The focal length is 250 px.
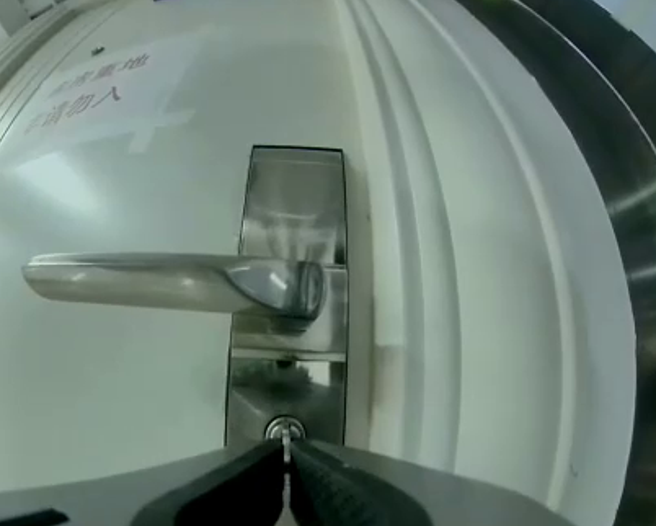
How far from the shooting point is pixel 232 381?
10.4 centimetres

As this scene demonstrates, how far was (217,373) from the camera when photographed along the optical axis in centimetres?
11.0

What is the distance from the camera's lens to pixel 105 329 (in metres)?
0.11

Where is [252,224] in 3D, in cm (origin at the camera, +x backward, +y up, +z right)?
(-14.0, 2.3, -4.3)

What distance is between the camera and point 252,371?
0.11 m

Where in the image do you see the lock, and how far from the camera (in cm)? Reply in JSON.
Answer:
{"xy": [255, 399], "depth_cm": 10.2}

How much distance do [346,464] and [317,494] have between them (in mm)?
18

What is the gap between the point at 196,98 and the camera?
7.26 inches

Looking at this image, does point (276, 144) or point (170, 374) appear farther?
point (276, 144)

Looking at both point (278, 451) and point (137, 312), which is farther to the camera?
point (137, 312)

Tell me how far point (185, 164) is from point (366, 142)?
0.408 feet

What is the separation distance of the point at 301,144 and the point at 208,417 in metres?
0.18

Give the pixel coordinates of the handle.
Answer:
(164, 283)

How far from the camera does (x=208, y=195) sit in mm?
149

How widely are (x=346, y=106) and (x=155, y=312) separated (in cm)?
19.8

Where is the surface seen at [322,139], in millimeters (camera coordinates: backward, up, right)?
(-169, 85, -2)

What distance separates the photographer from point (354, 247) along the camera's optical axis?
13.8 centimetres

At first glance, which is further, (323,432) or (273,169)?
(273,169)

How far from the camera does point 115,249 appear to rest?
131mm

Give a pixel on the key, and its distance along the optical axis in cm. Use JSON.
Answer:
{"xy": [286, 443], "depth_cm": 8.6}
